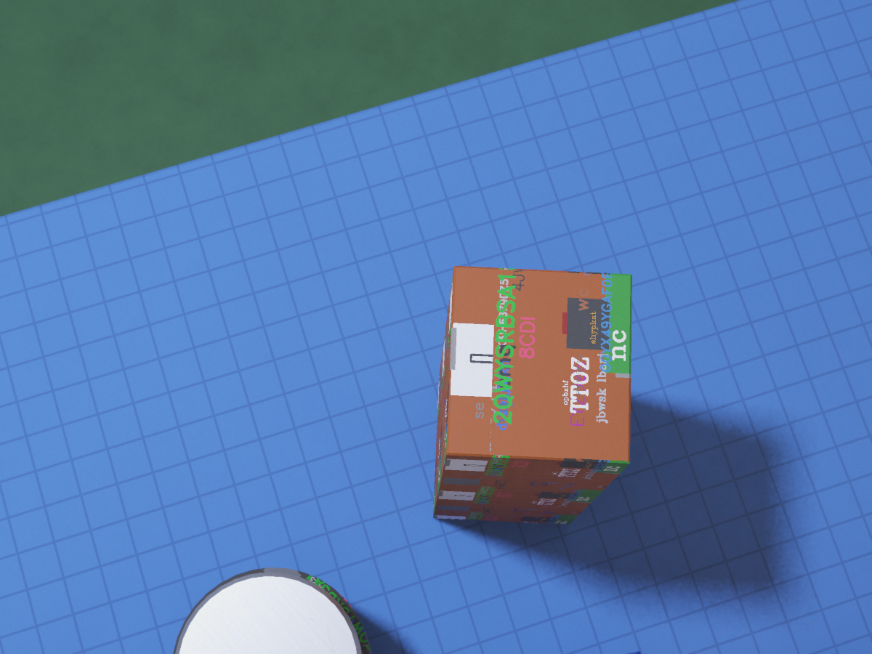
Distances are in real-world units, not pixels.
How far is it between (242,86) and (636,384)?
102.5cm

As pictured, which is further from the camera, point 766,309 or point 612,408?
point 766,309

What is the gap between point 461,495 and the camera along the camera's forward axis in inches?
26.81

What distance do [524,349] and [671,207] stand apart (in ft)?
0.853

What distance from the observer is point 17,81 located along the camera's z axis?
1.712 metres

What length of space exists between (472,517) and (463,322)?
0.203 meters

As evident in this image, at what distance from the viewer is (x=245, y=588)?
2.186 ft

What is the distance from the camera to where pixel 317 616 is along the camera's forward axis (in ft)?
2.179

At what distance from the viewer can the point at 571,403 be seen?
0.577m

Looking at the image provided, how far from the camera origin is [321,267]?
801 mm

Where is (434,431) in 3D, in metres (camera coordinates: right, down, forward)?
(-0.001, 0.053, 0.782)

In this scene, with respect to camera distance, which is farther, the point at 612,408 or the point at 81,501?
the point at 81,501

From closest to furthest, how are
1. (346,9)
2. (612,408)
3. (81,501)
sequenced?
(612,408)
(81,501)
(346,9)

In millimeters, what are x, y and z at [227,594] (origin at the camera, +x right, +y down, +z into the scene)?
(-90, 116, 665)

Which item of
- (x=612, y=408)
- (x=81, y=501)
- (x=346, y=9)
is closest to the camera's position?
(x=612, y=408)

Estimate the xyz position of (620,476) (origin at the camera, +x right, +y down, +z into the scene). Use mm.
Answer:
(94, 76, 779)

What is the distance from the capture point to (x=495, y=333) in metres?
0.583

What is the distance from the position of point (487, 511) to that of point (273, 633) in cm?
12.7

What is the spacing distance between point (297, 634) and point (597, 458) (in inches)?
6.77

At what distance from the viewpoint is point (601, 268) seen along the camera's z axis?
2.641 feet

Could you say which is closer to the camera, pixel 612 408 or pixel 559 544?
pixel 612 408

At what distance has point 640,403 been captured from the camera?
788mm

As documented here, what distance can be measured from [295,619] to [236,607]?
26mm
